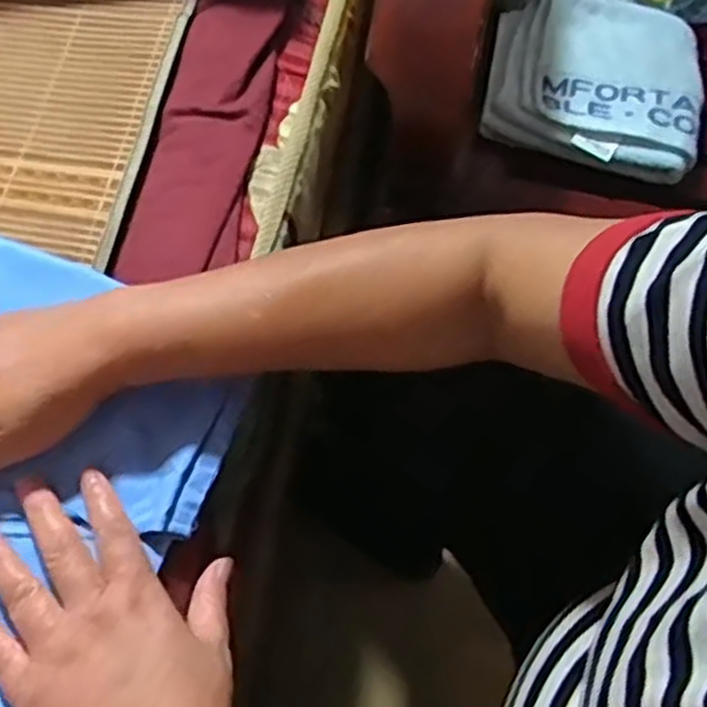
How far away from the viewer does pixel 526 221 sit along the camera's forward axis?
42.9cm

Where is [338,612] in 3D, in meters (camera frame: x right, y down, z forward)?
(-0.016, 0.246, 0.814)

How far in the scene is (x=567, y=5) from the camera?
737 mm

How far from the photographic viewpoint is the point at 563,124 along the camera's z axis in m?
0.681

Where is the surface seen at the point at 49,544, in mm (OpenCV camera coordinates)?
(-157, 98, 424)

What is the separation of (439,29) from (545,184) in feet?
0.743

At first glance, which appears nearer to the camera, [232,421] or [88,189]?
[232,421]

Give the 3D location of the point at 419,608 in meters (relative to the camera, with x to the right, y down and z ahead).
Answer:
(0.060, 0.238, 0.807)

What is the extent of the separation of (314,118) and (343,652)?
50.7 cm

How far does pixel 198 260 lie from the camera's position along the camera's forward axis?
544 mm

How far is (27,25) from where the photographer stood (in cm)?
59.6

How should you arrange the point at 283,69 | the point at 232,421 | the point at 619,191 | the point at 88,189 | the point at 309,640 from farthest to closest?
the point at 309,640 → the point at 619,191 → the point at 283,69 → the point at 88,189 → the point at 232,421

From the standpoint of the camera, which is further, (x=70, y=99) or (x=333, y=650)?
(x=333, y=650)

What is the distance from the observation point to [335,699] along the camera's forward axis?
0.813 meters

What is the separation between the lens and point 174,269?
1.768 ft

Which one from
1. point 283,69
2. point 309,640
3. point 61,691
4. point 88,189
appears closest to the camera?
point 61,691

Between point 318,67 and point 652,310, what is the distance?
1.236 ft

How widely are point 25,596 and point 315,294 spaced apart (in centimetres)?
21.1

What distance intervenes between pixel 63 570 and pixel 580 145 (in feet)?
1.682

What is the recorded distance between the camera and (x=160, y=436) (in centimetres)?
46.7

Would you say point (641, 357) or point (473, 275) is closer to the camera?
point (641, 357)

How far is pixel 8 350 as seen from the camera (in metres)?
0.430

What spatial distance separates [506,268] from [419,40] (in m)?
0.193
